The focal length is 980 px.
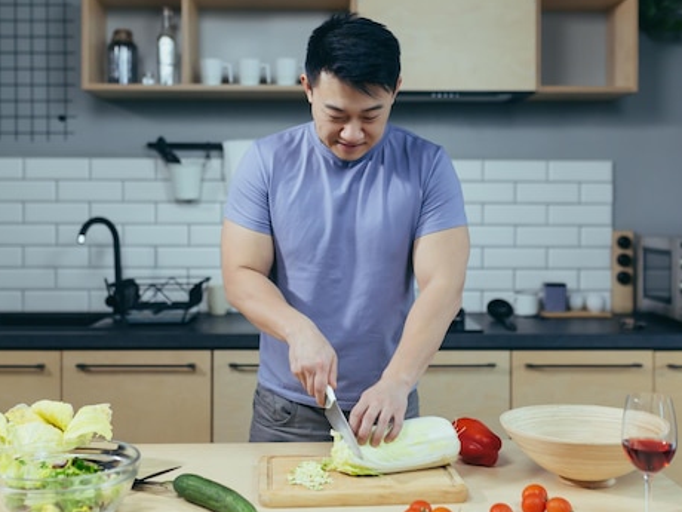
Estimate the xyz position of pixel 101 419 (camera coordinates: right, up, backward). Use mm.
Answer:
(-415, -283, -1693)

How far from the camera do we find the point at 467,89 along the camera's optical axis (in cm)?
367

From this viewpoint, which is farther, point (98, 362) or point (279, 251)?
point (98, 362)

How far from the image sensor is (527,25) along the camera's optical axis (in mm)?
3668

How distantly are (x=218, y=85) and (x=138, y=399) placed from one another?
3.98 feet

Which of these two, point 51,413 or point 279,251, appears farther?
point 279,251

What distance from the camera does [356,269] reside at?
2.27 meters

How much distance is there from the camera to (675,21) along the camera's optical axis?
13.0ft

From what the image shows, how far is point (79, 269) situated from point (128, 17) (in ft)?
3.44

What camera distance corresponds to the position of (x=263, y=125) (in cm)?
402

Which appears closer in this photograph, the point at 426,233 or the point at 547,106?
the point at 426,233

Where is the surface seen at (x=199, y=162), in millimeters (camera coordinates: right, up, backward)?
(-580, 383, -3999)

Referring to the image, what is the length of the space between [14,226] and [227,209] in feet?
6.57

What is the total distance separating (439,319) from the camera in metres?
2.09

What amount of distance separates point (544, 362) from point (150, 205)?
171cm

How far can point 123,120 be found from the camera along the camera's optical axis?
4.01 m

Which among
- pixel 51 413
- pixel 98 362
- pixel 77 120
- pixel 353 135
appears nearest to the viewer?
pixel 51 413

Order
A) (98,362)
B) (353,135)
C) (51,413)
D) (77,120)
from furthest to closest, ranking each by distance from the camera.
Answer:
(77,120)
(98,362)
(353,135)
(51,413)

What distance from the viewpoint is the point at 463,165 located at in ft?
13.2

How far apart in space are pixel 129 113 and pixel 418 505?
2.83 m

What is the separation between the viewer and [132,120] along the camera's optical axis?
4.01 m

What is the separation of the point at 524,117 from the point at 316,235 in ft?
6.76

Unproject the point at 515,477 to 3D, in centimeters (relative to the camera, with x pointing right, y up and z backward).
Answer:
(33, -42, -184)
